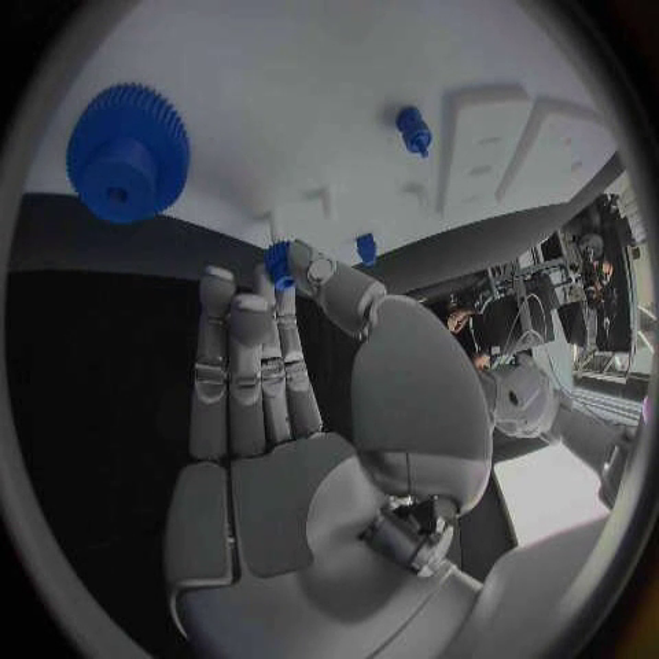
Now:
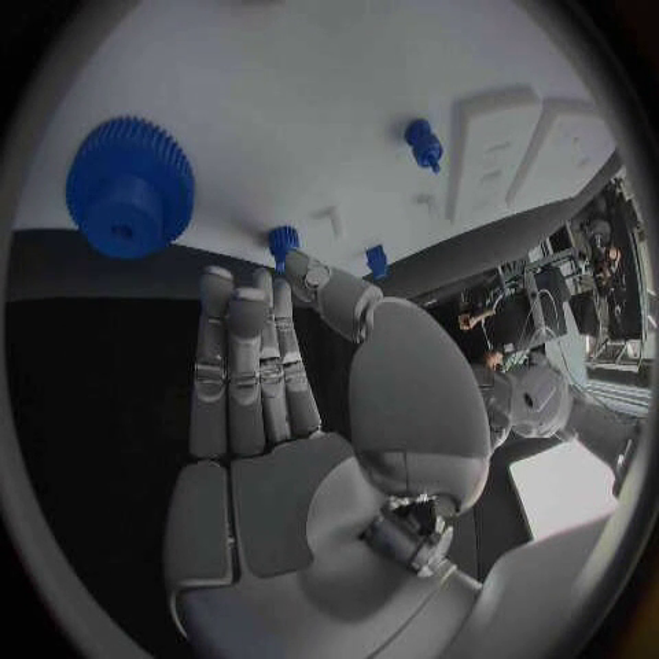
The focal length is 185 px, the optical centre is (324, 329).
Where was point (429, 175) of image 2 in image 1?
[417, 161]
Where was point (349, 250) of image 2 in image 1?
[339, 235]
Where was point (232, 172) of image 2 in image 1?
[228, 145]
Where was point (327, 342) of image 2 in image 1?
[315, 334]
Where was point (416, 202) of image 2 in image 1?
[406, 191]
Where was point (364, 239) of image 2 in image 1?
[354, 225]
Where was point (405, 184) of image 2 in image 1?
[396, 172]
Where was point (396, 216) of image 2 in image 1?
[386, 204]
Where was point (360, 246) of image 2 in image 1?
[350, 232]
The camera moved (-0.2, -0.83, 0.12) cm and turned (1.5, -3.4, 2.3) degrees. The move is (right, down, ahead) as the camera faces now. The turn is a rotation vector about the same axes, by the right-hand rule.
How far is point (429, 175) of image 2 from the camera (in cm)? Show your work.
Same point in image 1: (417, 161)
Lens distortion: too large to triangulate
Estimated depth ≈ 9.2 cm
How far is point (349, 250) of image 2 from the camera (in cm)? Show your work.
Same point in image 1: (339, 235)
Lens distortion: too large to triangulate
Estimated depth ≈ 17.7 cm
